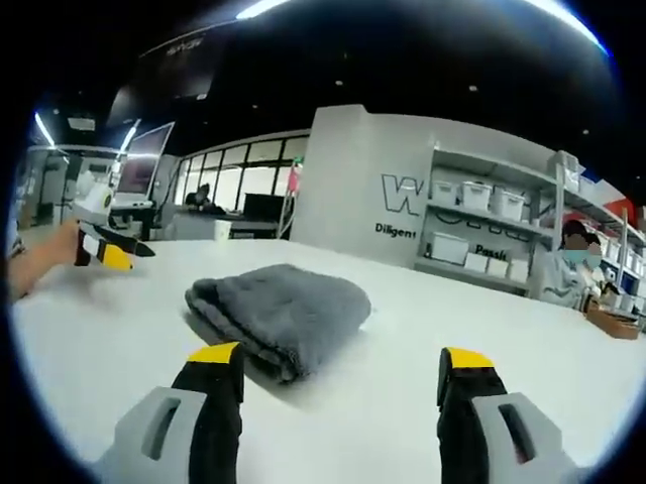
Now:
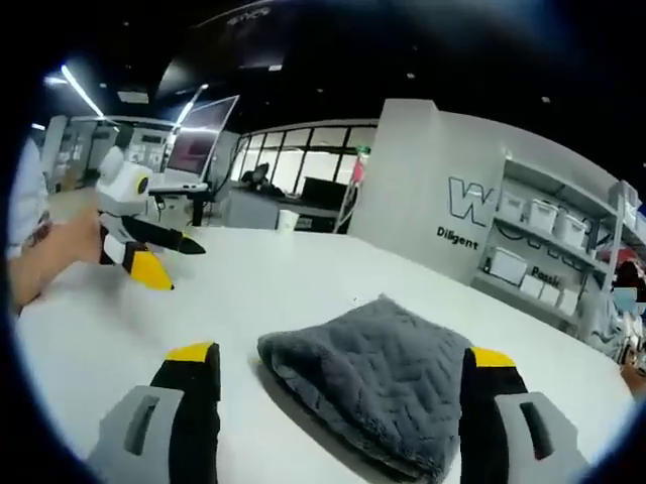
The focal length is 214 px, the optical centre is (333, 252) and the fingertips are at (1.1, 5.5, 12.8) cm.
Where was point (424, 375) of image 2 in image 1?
[296, 300]
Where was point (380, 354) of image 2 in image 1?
[266, 290]
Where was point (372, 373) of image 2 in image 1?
[259, 300]
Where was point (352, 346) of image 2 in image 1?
[248, 286]
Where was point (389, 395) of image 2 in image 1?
[267, 312]
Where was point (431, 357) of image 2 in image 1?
[307, 291]
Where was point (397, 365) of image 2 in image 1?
[278, 295]
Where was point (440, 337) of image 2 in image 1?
[323, 280]
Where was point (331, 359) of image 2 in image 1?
[223, 285]
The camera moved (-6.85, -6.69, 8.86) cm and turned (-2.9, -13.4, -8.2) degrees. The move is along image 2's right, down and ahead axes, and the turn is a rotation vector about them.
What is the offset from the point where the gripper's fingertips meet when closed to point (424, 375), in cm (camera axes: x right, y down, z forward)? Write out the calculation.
In image 1: (296, 300)
Lens distortion: too large to triangulate
Depth ≈ 14.9 cm
Right of the camera ≈ 7.7 cm
Down from the camera ≈ 10.6 cm
Offset = (right, down, depth) − fingertips = (7.7, 10.6, 14.9) − (1.1, 5.5, 12.8) = (6.6, 5.1, 2.1) cm
Between the fingers? no
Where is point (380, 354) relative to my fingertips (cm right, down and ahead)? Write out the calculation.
In image 1: (266, 290)
Lens distortion: too large to triangulate
Depth ≈ 17.6 cm
Right of the camera ≈ 4.2 cm
Down from the camera ≈ 9.3 cm
Offset = (right, down, depth) − fingertips = (4.2, 9.3, 17.6) − (1.1, 5.5, 12.8) = (3.1, 3.8, 4.8) cm
Between the fingers? no
